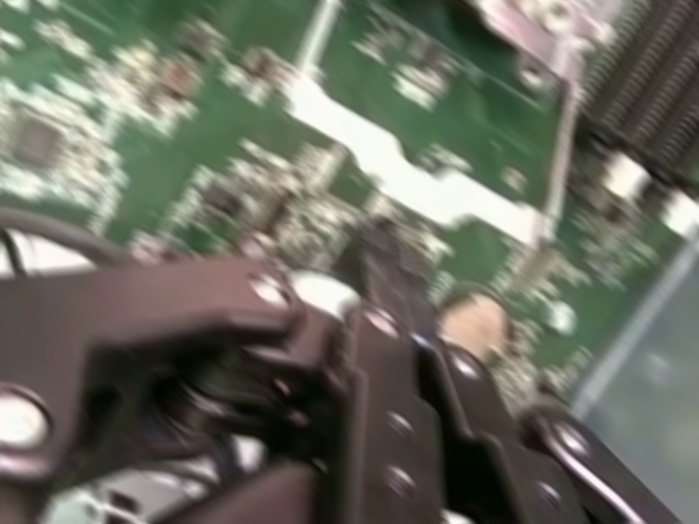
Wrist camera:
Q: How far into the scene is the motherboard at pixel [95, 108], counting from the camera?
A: approximately 18.2 centimeters
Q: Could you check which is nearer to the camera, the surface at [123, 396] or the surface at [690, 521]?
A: the surface at [123, 396]
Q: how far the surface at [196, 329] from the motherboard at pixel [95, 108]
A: approximately 10.2 centimeters
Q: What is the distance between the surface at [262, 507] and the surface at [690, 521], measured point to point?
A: approximately 13.2 centimeters
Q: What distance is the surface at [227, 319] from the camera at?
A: approximately 10.5 centimeters
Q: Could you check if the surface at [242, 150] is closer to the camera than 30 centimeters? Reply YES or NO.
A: YES
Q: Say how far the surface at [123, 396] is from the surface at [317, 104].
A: approximately 7.1 centimeters
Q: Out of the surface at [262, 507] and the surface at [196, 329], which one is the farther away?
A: the surface at [196, 329]
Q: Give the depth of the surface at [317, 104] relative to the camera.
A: approximately 14.6 centimeters
